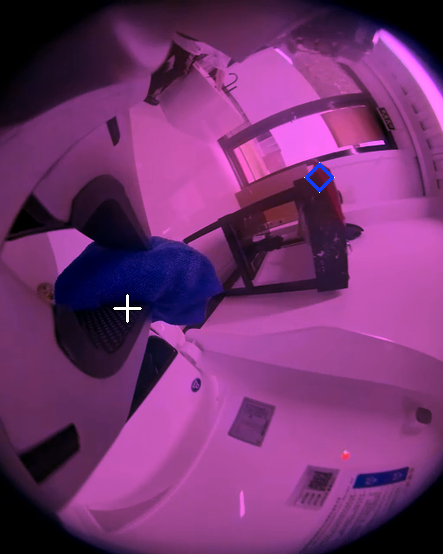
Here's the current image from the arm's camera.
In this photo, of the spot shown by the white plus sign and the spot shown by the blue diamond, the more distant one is the spot shown by the blue diamond.
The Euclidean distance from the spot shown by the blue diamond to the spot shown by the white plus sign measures 66.0 centimeters.
